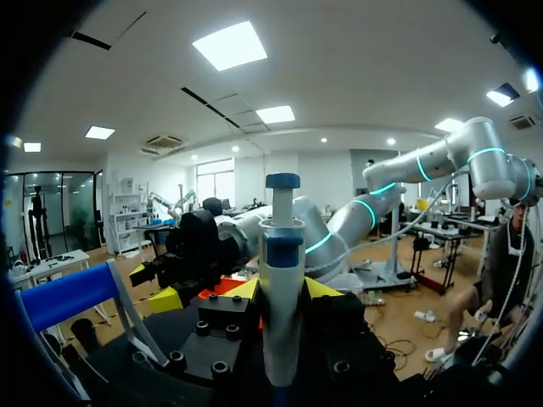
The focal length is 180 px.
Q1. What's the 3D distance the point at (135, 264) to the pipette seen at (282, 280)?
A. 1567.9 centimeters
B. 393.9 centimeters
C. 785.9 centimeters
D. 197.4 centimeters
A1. B. 393.9 centimeters

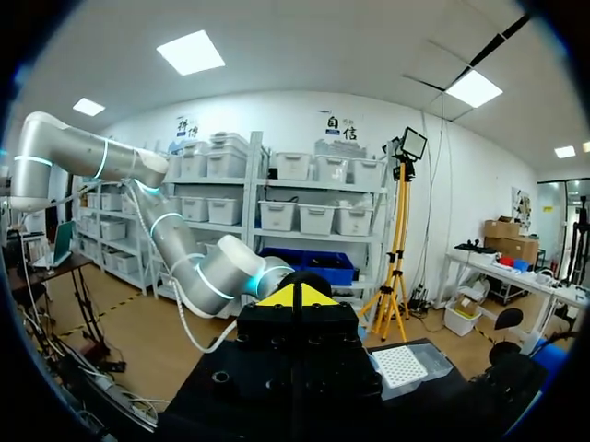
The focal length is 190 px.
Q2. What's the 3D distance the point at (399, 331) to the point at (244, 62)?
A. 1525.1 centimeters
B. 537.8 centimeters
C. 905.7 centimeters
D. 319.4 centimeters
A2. D. 319.4 centimeters

